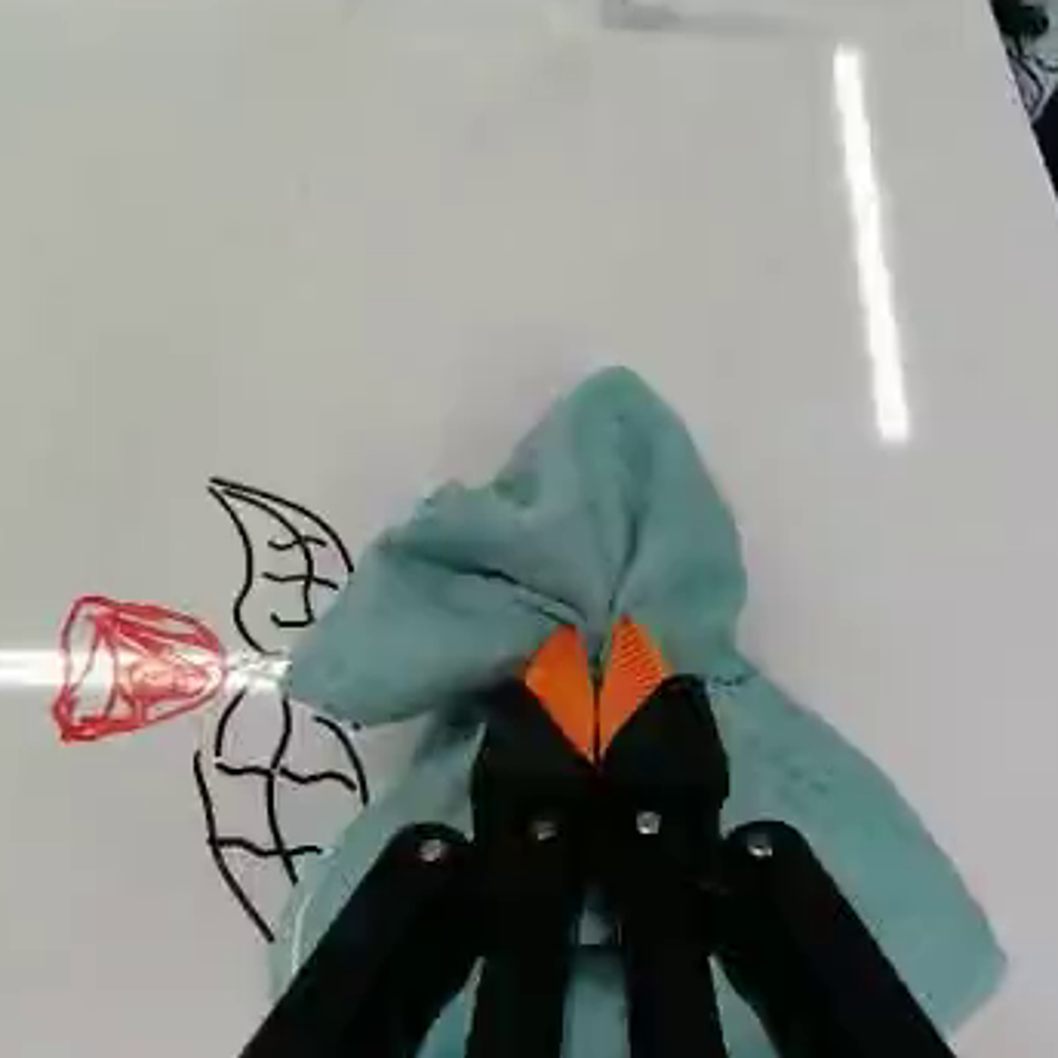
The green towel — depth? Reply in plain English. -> Maybe 199 millimetres.
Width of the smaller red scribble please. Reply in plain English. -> It measures about 53 millimetres.
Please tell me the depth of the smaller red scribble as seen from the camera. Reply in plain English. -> 240 millimetres or so.
